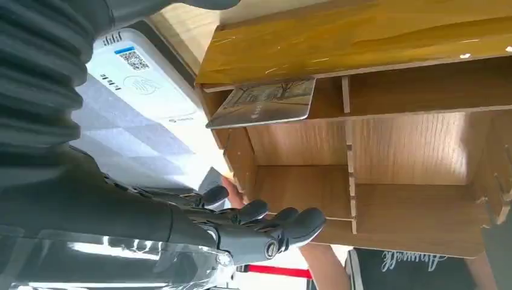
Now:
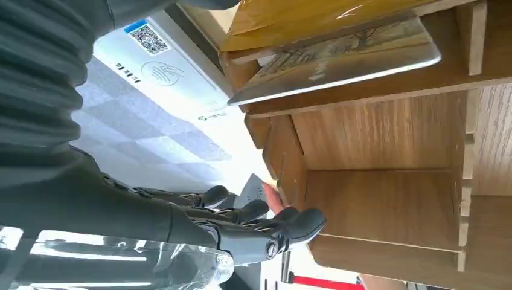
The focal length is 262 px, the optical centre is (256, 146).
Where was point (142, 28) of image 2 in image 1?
[130, 52]
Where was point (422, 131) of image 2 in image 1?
[334, 139]
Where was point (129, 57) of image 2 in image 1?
[114, 71]
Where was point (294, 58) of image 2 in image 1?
[245, 96]
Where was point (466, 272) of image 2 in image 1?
[358, 234]
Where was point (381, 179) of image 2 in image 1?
[309, 172]
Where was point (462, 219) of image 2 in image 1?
[352, 198]
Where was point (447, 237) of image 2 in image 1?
[346, 211]
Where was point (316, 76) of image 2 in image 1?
[254, 115]
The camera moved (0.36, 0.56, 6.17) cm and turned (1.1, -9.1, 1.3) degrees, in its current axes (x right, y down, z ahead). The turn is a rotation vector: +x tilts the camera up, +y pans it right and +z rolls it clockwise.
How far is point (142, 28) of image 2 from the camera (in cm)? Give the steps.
Match in image 1: (130, 52)
Lens distortion: small
With the camera's turn undone = (130, 52) rotated by (-1.1, 9.1, -1.3) degrees = (177, 65)
Shift in y = 65 - 28 = 37 px
Pixels from centre = 65 - 146 = -81 px
Depth = (focal length × move down - pixels from centre × move ahead) / shift = (262 × 0.56 - (-81) × 6.17) / 37 = (146.72 - (-499.77)) / 37 = 646.49 / 37 = 17.5 cm
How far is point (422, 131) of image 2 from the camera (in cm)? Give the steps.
Match in image 1: (334, 139)
Lens distortion: small
With the camera's turn undone = (334, 139) rotated by (-1.1, 9.1, -1.3) degrees = (382, 141)
Shift in x = 382 - 422 = -40 px
Pixels from centre = 382 - 256 = 126 px
Depth = (focal length × move right - pixels from centre × move ahead) / shift = (262 × 0.36 - 126 × 6.17) / (-40) = (94.32 - 777.42) / (-40) = -683.1 / (-40) = 17.1 cm
